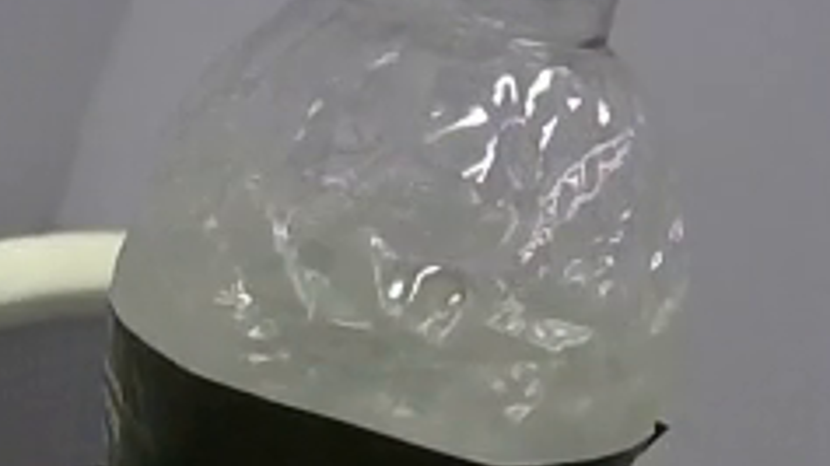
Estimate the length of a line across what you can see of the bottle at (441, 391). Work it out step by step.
Real size ~ 4.9 cm
Edge pixels: (112, 326), (651, 434)
Apparent size = sqrt((651 - 112)**2 + (434 - 326)**2) = 550 px
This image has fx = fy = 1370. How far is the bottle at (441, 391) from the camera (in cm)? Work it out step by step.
Depth = focal length * real size / apparent size = 1370 * 4.9 / 550 = 12.2 cm
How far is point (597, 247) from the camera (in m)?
0.12
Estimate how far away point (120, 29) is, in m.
0.66
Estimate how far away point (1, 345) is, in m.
0.32
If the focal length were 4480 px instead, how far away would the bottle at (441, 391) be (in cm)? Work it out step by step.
Depth = focal length * real size / apparent size = 4480 * 4.9 / 550 = 39.9 cm
